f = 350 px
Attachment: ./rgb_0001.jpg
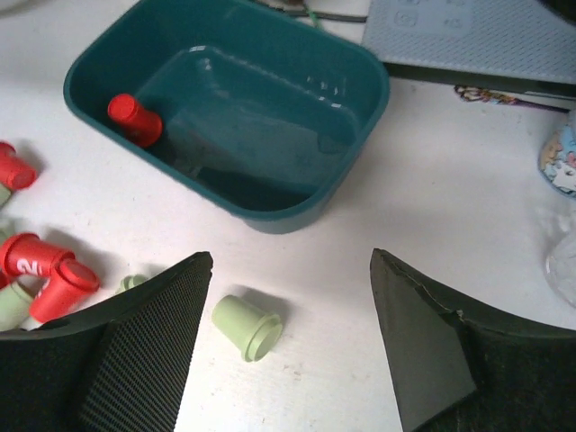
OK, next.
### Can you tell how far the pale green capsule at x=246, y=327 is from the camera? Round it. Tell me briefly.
Roughly 23cm from the viewpoint.

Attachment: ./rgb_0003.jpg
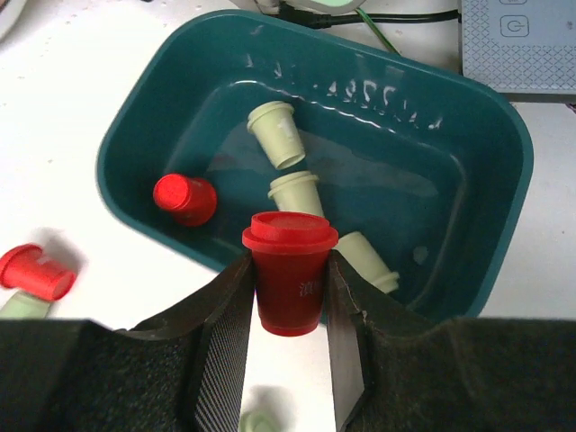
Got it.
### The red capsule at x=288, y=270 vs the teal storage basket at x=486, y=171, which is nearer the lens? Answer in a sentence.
It looks like the red capsule is nearer.

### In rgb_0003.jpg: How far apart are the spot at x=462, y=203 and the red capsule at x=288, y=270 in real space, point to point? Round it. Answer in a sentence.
I get 18cm.

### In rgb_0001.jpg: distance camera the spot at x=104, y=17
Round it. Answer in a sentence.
The camera is 41cm from the spot at x=104, y=17.

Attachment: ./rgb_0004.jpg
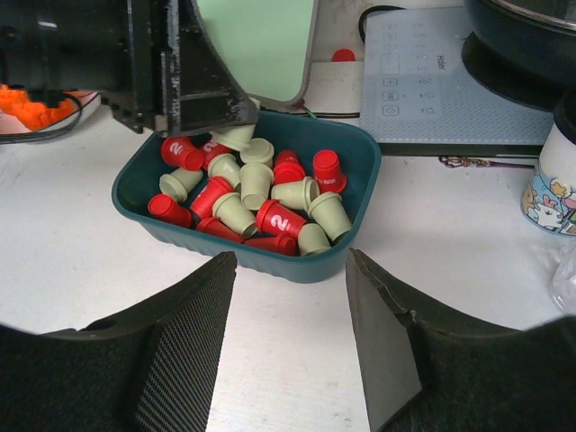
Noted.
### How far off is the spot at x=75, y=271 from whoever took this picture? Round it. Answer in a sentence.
It's about 37cm away.

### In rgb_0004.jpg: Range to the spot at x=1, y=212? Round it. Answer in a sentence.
I'd say 44cm.

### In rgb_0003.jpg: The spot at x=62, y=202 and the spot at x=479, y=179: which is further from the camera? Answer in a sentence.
I'd go with the spot at x=62, y=202.

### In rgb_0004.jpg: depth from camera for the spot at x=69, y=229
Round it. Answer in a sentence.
It's about 40cm away.

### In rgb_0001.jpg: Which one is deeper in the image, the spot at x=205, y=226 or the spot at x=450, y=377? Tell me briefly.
Probably the spot at x=205, y=226.

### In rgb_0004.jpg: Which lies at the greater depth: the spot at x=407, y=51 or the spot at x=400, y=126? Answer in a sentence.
The spot at x=407, y=51 sits farther back.

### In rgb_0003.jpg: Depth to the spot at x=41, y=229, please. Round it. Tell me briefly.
Close to 29cm.

